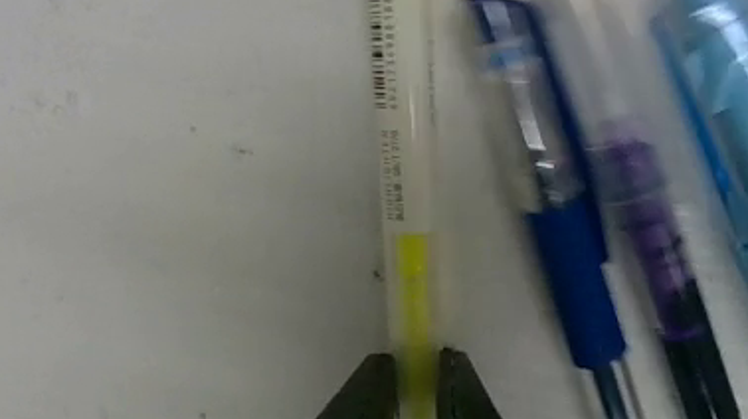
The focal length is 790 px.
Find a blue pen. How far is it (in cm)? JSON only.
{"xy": [564, 222], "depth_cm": 13.3}
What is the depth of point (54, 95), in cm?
14.7
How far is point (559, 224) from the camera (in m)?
0.13
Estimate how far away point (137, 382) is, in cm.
16.2
